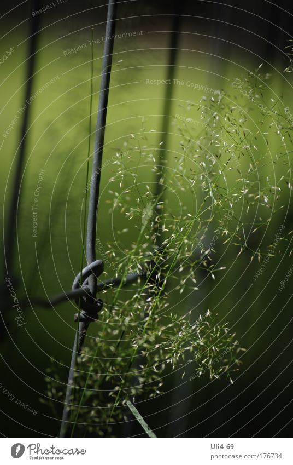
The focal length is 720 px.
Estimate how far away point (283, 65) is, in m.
0.233
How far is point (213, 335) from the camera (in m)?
0.228
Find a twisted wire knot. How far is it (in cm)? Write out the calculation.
Pixel: (88, 297)
Edge pixels: (86, 321), (90, 263)
Apparent span = sqrt((90 - 86)**2 + (321 - 263)**2) = 58 px
Physical span ~ 1.7 cm
Depth = focal length * physical span / apparent span = 720 * 1.7 / 58 = 21.1 cm
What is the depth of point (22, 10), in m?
0.205
